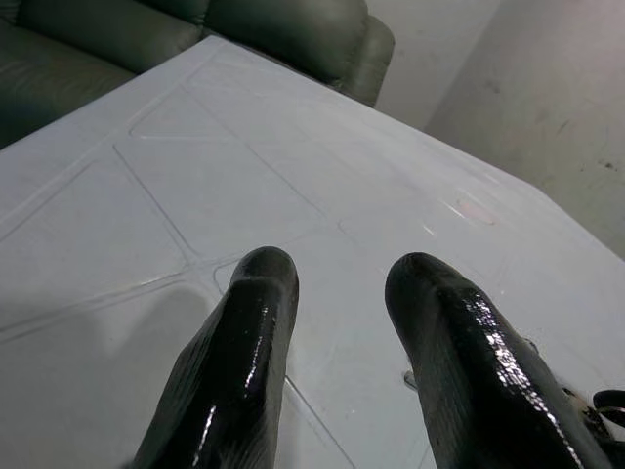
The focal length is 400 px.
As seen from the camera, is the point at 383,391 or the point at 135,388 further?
the point at 383,391

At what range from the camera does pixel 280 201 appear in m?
0.258

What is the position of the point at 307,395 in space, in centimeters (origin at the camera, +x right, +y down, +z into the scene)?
(-0.4, 5.7, 13.9)

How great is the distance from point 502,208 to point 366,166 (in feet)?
0.805

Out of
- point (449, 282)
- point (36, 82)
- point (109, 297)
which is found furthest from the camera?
point (36, 82)

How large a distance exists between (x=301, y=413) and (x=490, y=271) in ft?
0.816

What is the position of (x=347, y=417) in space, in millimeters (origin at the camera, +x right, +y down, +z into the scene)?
(10, 65, 139)

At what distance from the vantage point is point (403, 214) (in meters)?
0.347

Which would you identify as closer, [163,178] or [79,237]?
[79,237]

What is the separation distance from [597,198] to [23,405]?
113.5 centimetres

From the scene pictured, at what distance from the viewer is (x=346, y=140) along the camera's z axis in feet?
1.557

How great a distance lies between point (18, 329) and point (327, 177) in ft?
0.845

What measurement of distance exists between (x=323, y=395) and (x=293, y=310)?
59mm

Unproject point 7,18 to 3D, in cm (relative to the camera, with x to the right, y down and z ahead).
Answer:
(-86.6, -59.8, 108.9)

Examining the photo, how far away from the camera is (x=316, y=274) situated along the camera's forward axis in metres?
0.206

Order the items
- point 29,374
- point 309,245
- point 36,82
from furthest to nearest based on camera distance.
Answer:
point 36,82 > point 309,245 > point 29,374

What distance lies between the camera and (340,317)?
0.604ft

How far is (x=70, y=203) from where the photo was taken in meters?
0.167

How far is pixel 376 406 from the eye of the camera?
5.84 inches

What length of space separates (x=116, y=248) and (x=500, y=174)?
79.5cm

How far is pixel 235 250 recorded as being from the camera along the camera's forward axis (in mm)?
192

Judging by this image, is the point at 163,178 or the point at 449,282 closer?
the point at 449,282

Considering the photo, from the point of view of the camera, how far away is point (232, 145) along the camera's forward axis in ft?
0.998
